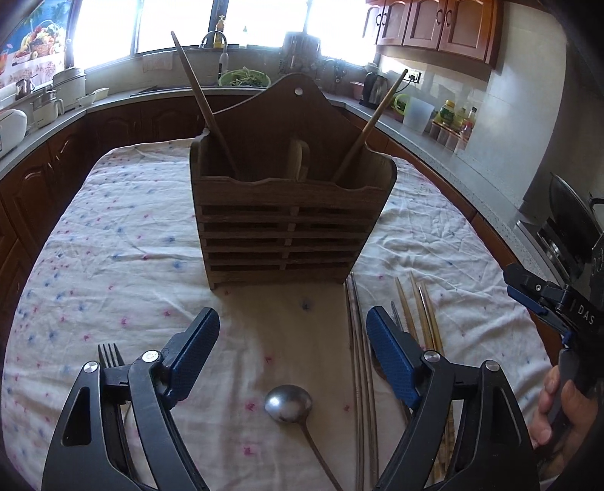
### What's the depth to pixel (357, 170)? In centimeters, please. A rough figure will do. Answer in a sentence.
That's 19 cm.

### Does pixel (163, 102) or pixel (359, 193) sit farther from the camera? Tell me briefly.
Pixel (163, 102), I'd say.

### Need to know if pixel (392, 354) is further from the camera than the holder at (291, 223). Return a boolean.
False

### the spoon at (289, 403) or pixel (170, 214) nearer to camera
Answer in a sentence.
I'd say the spoon at (289, 403).

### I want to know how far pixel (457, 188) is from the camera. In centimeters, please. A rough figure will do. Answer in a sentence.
I'd say 49 cm.

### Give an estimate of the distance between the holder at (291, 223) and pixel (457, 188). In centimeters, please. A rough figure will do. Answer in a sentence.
The distance is about 56 cm.

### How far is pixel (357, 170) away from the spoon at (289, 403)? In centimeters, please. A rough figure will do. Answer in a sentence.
My estimate is 20 cm.

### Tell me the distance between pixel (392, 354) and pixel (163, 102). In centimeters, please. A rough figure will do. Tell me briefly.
Estimated: 126 cm.

